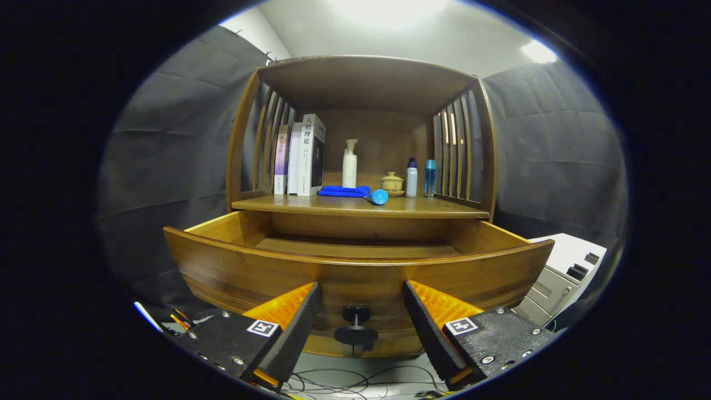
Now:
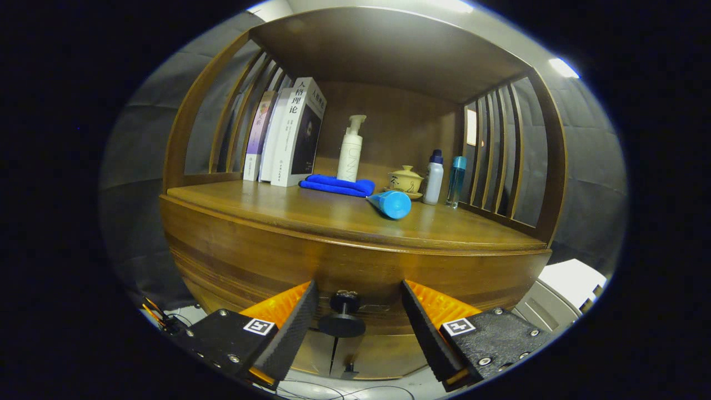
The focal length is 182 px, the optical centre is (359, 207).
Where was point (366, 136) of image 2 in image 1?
[359, 153]
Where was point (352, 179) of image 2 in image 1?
[353, 186]
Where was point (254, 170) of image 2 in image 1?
[283, 187]
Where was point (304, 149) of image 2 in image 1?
[316, 168]
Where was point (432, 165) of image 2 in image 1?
[409, 170]
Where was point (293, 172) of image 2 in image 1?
[312, 185]
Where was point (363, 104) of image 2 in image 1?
[353, 126]
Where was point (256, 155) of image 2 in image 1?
[283, 176]
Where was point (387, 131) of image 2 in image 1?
[374, 146]
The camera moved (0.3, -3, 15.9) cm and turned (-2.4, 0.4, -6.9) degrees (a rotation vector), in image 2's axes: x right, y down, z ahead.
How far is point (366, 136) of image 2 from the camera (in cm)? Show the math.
Same point in image 1: (359, 153)
Lens distortion: too large to triangulate
Depth by eye ~ 45.3 cm
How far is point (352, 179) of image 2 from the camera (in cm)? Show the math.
Same point in image 1: (353, 186)
Lens distortion: small
Corrected for the turn = (353, 186) rotated by (2.4, -0.4, 6.9) degrees = (355, 178)
Shift in x = 355 - 352 = 3 px, too small to triangulate
Depth by eye ~ 37.9 cm
